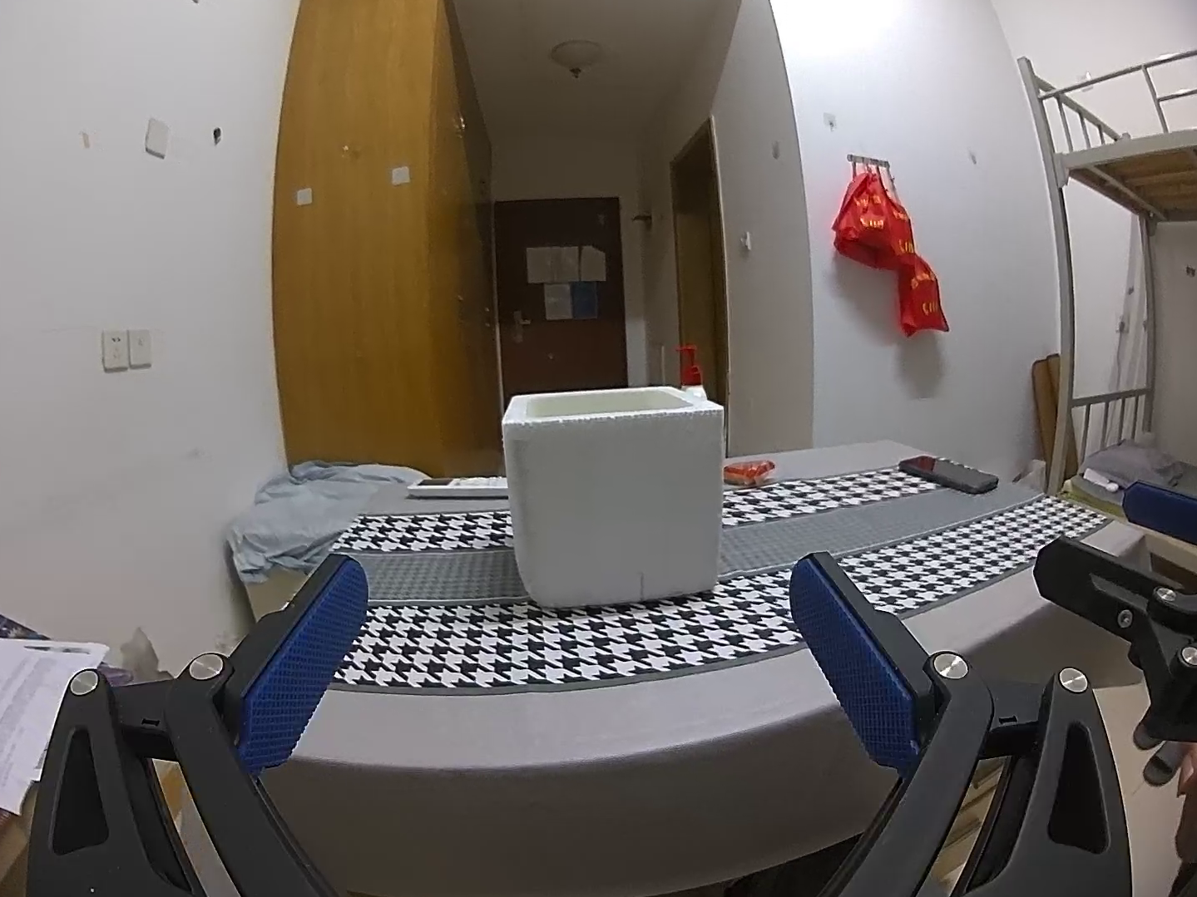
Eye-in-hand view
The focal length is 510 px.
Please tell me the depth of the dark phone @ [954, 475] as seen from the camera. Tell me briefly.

The dark phone @ [954, 475] sits 59.4 cm from the camera.

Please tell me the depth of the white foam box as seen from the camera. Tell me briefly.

The white foam box sits 38.9 cm from the camera.

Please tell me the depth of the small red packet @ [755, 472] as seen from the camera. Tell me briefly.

The small red packet @ [755, 472] sits 69.3 cm from the camera.

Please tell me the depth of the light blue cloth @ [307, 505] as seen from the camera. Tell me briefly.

The light blue cloth @ [307, 505] sits 133.0 cm from the camera.

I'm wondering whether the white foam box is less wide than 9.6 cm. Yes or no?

no

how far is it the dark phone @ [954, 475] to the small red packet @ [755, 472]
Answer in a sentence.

The real-world distance between the dark phone @ [954, 475] and the small red packet @ [755, 472] is approximately 31.2 cm.

